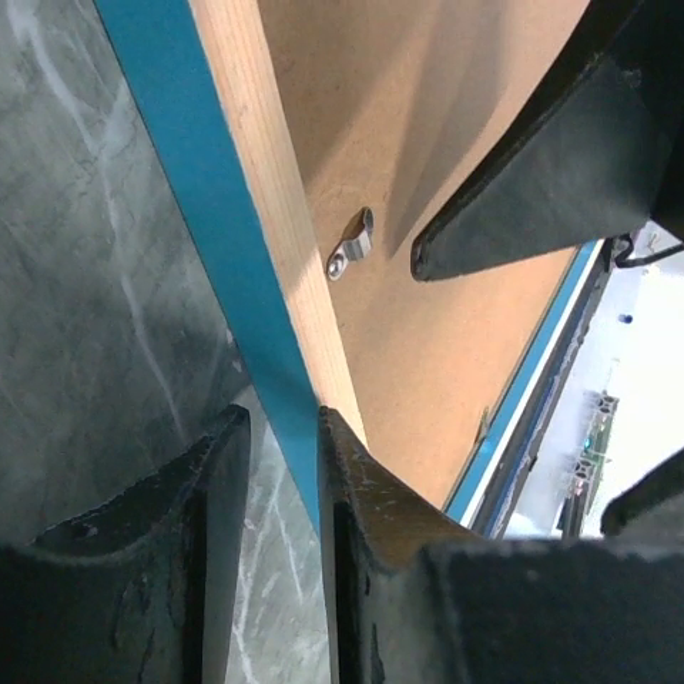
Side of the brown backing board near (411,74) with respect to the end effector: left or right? Right.
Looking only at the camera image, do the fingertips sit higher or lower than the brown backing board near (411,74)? Lower.
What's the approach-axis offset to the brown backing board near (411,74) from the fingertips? 0.079 m.
